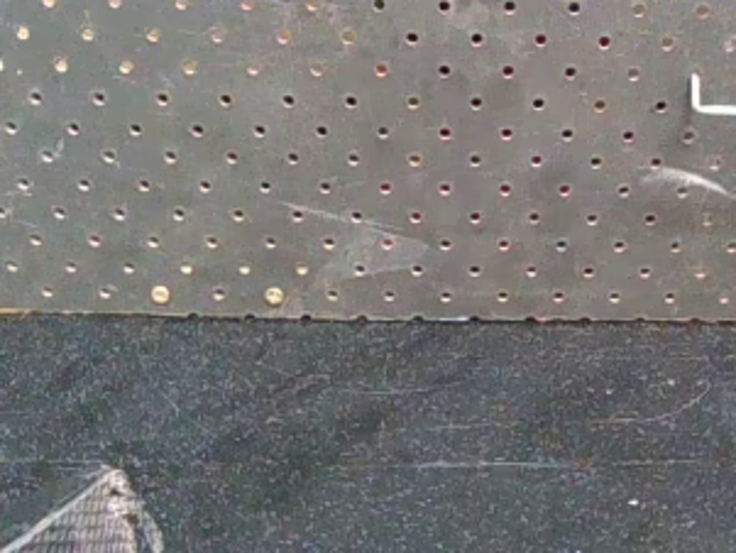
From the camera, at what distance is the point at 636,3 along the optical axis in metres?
0.30

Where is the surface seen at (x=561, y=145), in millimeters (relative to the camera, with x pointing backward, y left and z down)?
(-335, -85, -57)

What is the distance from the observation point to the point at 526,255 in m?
0.36

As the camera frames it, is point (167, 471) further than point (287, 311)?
No

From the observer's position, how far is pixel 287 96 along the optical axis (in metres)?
0.34

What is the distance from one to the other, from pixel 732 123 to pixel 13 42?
0.30 m

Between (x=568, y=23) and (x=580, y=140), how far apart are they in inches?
2.02

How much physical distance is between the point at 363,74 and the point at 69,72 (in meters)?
0.12

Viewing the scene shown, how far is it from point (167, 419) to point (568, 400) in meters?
0.17

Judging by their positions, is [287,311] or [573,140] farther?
[287,311]

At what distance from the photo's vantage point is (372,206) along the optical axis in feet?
1.18

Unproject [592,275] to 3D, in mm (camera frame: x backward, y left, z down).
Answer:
(-362, -106, 0)

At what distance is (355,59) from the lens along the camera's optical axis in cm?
33.0

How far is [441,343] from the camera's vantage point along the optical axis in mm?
371

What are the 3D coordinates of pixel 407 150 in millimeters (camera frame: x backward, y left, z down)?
(-346, -18, -55)

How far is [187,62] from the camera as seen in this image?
1.118 feet

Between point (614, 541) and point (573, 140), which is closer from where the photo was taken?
point (614, 541)

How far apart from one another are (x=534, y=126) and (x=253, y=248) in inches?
5.54

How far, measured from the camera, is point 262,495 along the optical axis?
0.31 meters

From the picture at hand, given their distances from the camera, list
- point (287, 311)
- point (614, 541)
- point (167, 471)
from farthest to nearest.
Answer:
point (287, 311), point (167, 471), point (614, 541)

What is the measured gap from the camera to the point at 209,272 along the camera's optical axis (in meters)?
0.39

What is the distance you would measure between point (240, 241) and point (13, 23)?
0.13 meters

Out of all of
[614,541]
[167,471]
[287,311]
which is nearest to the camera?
[614,541]
